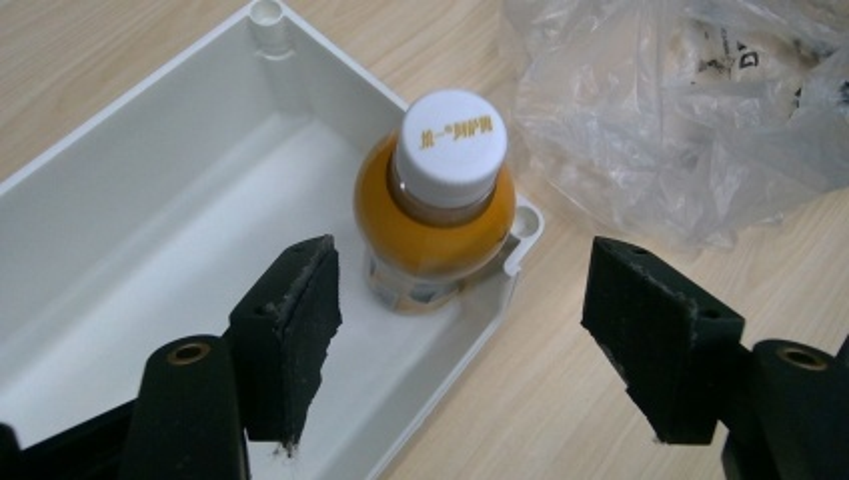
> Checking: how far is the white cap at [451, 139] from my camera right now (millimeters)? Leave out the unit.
116
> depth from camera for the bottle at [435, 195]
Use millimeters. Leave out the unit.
121
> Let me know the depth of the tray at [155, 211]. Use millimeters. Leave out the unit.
266
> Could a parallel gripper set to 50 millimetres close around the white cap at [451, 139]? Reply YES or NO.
YES
